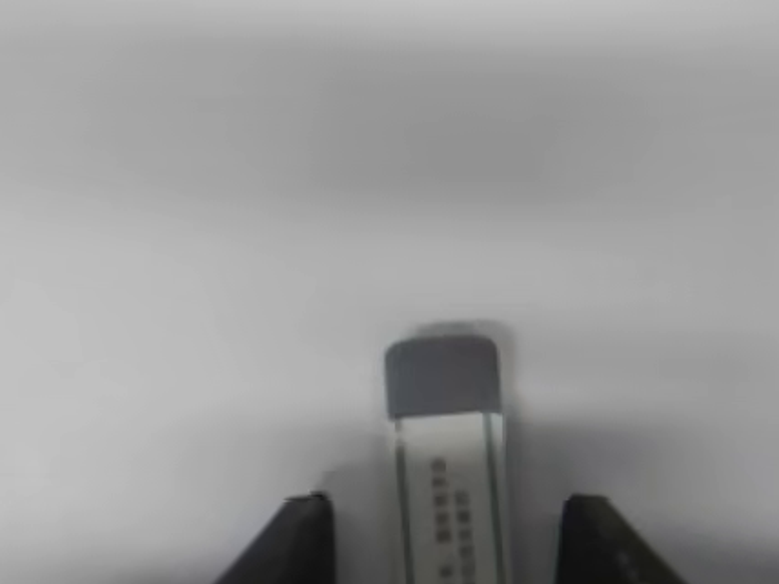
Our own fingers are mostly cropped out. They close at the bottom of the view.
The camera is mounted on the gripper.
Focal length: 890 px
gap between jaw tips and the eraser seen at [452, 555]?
Approx. 0.2 cm

